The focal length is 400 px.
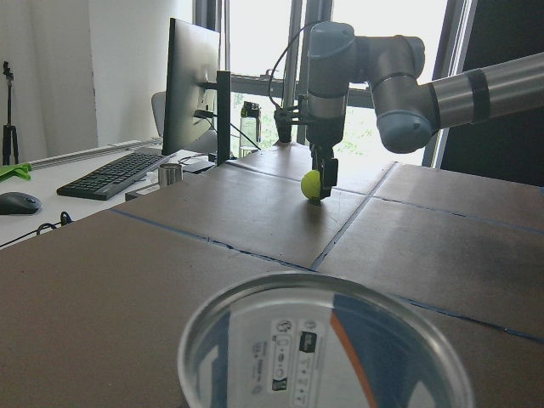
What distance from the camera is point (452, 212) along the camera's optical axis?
860 millimetres

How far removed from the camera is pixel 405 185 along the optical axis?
1.020 metres

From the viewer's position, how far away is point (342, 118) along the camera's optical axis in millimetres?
713

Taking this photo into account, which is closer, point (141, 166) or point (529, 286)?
point (529, 286)

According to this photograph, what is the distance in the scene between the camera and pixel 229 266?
1.870 feet

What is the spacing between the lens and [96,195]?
102.5 cm

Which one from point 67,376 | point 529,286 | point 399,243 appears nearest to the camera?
point 67,376

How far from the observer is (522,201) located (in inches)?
37.88

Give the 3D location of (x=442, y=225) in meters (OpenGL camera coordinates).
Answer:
(0.336, -0.038, -0.781)

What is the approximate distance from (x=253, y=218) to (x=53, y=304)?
1.214 feet

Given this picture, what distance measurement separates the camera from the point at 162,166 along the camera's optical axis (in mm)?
937

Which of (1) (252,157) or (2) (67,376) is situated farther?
(1) (252,157)

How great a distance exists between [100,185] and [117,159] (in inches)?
10.74

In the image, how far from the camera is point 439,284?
56.6cm

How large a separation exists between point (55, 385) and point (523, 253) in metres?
0.719

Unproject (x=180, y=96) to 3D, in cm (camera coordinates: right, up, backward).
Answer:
(-23.3, 28.0, -100.6)

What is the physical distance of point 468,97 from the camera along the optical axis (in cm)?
59.3

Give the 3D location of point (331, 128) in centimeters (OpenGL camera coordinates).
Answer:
(10.8, 14.1, -72.1)

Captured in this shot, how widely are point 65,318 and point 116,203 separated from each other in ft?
2.010

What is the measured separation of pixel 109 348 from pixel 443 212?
27.94 inches

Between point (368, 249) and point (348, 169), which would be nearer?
point (368, 249)

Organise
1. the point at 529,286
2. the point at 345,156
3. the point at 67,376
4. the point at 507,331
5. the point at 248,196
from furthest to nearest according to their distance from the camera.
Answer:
the point at 345,156 → the point at 248,196 → the point at 529,286 → the point at 507,331 → the point at 67,376

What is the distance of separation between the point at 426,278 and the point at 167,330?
37.3 cm
